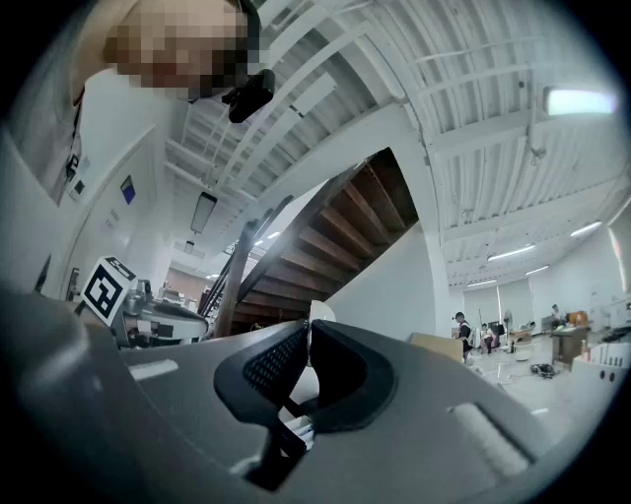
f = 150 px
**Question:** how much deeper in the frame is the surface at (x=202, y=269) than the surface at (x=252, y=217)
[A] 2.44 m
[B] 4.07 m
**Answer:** [A] 2.44 m

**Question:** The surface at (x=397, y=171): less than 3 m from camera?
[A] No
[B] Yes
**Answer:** [B] Yes

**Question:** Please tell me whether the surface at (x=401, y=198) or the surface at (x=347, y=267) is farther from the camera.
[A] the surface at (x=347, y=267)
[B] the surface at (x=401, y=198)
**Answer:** [A] the surface at (x=347, y=267)

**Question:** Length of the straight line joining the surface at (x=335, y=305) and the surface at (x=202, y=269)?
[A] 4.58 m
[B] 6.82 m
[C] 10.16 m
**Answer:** [A] 4.58 m

